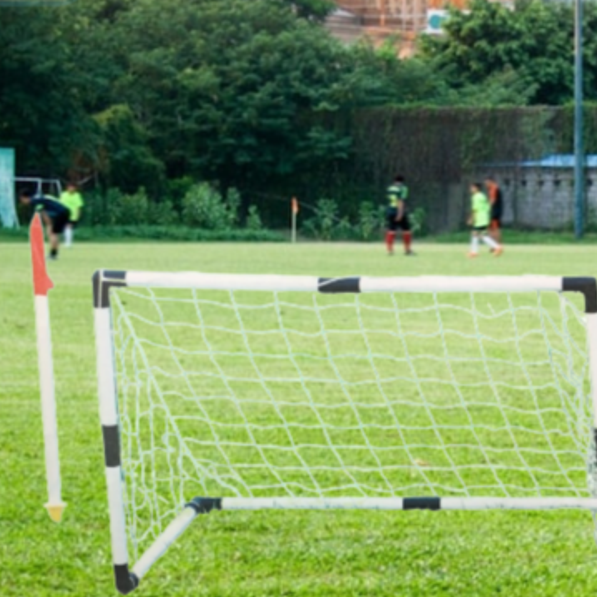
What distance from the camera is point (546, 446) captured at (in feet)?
36.4

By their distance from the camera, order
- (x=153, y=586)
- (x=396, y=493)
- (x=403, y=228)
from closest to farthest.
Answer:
(x=153, y=586) → (x=396, y=493) → (x=403, y=228)

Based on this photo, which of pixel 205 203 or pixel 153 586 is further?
pixel 205 203

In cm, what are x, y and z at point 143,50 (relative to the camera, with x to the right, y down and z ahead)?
(-567, -909, 6839)

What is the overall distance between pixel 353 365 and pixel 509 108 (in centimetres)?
5055

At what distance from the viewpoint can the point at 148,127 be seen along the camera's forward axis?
219 feet

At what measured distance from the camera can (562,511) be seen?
903 centimetres

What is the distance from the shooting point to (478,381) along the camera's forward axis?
580 inches

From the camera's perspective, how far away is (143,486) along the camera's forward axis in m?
8.75

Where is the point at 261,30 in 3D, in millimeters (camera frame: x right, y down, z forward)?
(-1343, -9910, 68782)

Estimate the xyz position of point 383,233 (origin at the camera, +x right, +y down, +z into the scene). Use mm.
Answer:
(2993, -2288, 65013)

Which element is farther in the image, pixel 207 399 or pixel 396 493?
pixel 207 399

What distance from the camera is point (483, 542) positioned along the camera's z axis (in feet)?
27.0

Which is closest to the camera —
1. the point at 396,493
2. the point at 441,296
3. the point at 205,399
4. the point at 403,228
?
the point at 396,493

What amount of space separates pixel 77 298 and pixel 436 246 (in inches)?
1143

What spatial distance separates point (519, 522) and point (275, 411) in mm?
4019

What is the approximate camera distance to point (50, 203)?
125 ft

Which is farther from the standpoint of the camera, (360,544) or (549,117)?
(549,117)

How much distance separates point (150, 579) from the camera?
756 cm

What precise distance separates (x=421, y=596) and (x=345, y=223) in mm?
57403

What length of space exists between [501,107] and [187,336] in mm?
48906

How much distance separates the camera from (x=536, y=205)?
65047 mm

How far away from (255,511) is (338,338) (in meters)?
8.79
